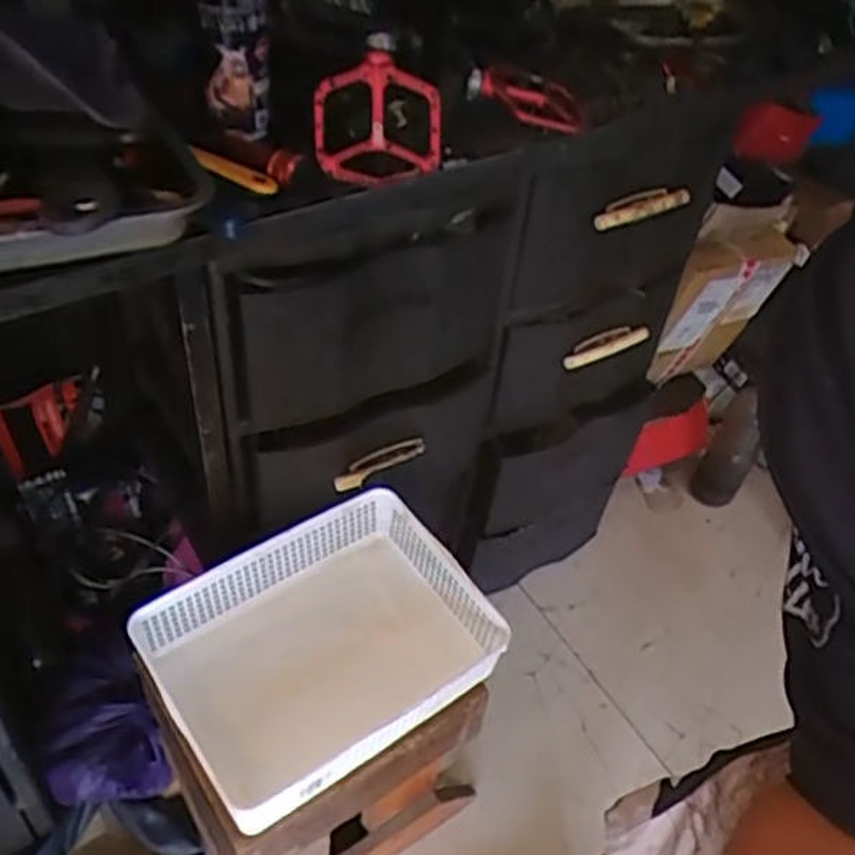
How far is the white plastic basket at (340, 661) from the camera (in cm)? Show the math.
Edges: (181, 733), (460, 566)
Physical size ≈ 34.7 cm
Size in pixels = √((460 − 181)² + (733 − 566)²) = 325 px
Focal length ≈ 860 px
Distance from the camera = focal length × physical size / size in pixels = 860 × 34.7 / 325 = 91.8 cm
